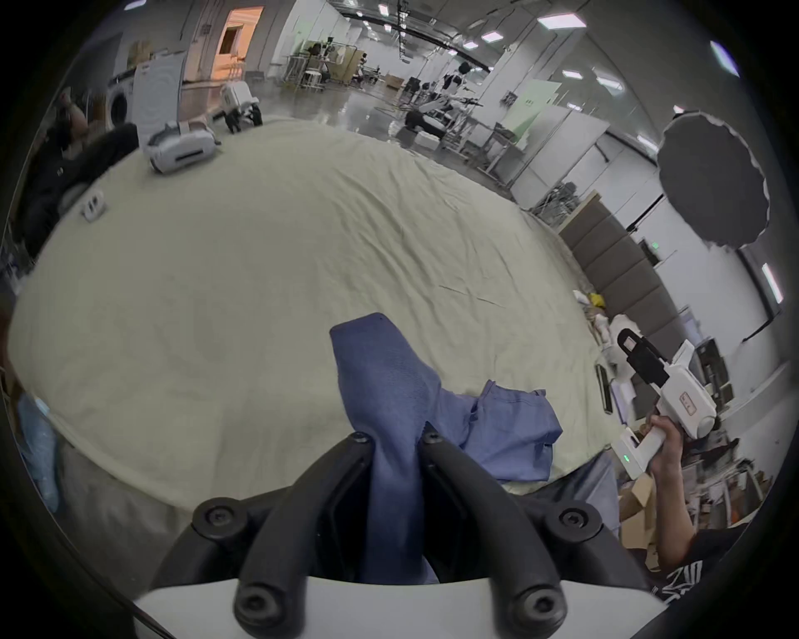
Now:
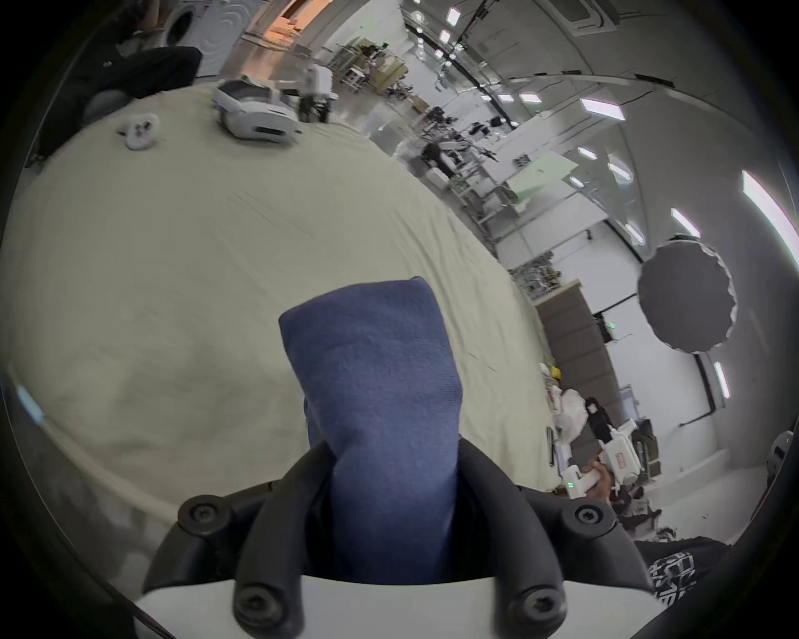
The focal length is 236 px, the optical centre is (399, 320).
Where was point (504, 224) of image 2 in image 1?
[512, 165]
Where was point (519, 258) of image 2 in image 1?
[536, 195]
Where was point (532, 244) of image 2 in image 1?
[545, 177]
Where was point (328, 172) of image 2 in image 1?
[254, 163]
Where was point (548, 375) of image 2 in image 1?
[587, 303]
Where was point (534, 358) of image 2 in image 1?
[564, 287]
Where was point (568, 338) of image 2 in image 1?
[602, 257]
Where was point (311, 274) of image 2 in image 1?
[220, 249]
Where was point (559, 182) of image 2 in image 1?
[551, 106]
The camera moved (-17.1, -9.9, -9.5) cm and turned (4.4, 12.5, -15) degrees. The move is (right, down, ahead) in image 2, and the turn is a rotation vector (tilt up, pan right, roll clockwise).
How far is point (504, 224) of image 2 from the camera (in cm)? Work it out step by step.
Same point in image 1: (512, 165)
Lens distortion: too large to triangulate
Depth ≈ 364.1 cm
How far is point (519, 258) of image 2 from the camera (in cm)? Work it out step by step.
Same point in image 1: (536, 195)
Lens distortion: too large to triangulate
Depth ≈ 294.6 cm
